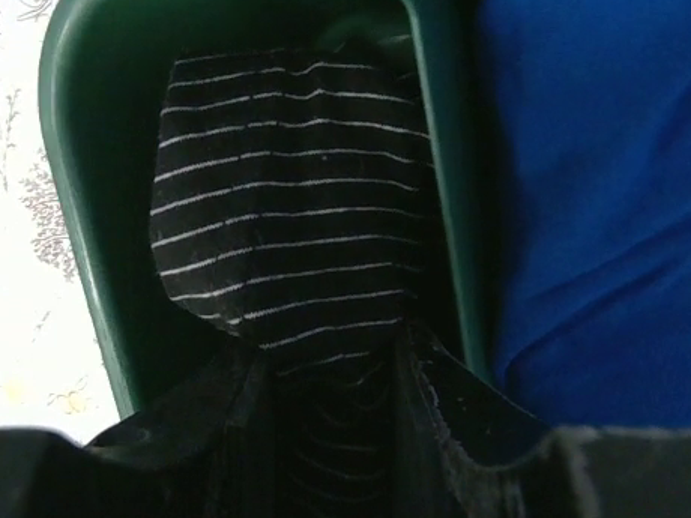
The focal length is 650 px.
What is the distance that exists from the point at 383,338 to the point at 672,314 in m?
0.045

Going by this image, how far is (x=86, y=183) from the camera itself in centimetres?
11.2

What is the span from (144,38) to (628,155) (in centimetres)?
8.0

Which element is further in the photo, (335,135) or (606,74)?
(335,135)

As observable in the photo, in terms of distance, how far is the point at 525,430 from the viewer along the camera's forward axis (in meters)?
0.077

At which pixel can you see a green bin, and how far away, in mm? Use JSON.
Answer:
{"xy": [87, 92], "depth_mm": 109}

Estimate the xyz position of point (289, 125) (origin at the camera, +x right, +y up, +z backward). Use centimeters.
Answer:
(-1.0, 2.3, -11.2)

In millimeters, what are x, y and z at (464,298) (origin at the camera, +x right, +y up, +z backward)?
(19, -6, -105)

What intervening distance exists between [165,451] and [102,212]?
0.196ft

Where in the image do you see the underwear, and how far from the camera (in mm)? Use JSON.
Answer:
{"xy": [290, 189], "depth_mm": 109}

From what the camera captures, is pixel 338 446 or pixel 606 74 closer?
pixel 606 74

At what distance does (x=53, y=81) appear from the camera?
10.5cm

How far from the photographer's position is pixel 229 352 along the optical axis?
0.358 feet

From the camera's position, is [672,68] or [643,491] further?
[672,68]

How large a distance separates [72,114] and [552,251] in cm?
8.2

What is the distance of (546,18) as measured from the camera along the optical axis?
9.2cm

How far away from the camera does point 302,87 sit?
0.377 feet

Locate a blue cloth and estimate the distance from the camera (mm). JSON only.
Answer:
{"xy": [660, 138], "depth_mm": 88}

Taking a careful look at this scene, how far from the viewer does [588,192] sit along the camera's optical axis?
9.5cm

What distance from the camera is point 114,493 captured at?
0.045 metres
